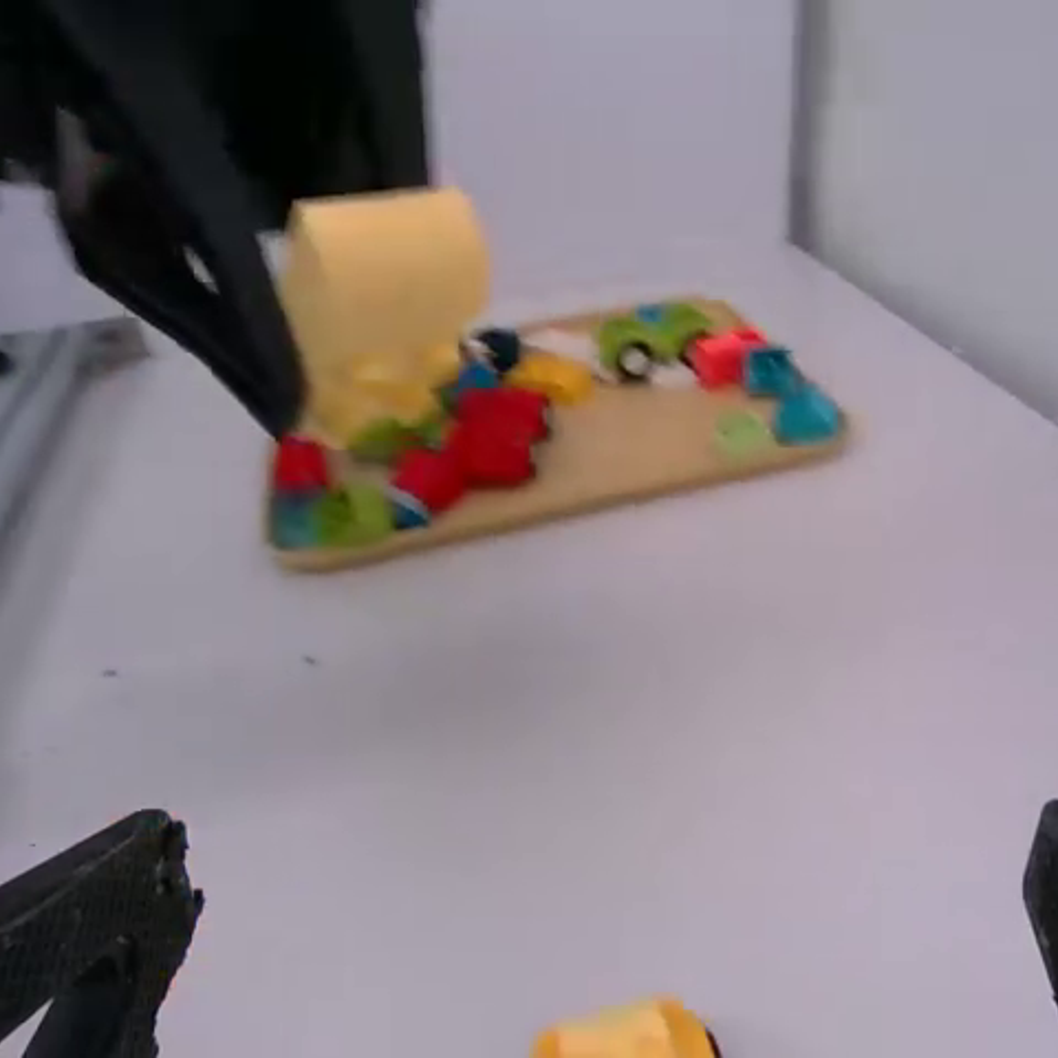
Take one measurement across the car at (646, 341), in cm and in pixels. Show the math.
Real span ≈ 8.9 cm
Edge pixels: (601, 359), (708, 318)
Apparent span = √((708 − 601)² + (359 − 318)²) = 115 px
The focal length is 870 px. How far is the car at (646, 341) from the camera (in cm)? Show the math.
Distance = focal length × real span ÷ apparent span = 870 × 8.9 ÷ 115 = 67.3 cm
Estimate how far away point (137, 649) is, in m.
0.453
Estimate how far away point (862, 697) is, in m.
0.391
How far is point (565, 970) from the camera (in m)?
0.302
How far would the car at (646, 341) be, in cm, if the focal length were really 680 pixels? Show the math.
Distance = focal length × real span ÷ apparent span = 680 × 8.9 ÷ 115 = 52.6 cm
